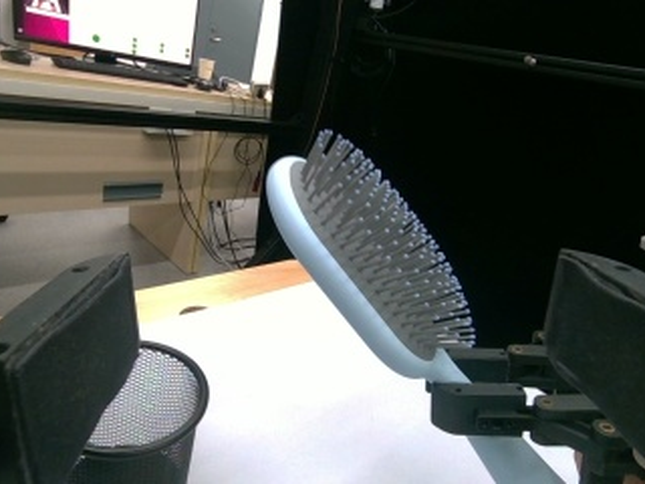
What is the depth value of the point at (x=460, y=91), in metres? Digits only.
1.281
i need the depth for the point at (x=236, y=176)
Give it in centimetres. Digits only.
174.3
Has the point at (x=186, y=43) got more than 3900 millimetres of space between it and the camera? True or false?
False.
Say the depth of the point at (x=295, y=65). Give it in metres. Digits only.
1.392
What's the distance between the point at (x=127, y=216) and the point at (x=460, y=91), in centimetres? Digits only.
160.4
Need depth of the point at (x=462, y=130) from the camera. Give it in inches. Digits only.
51.1
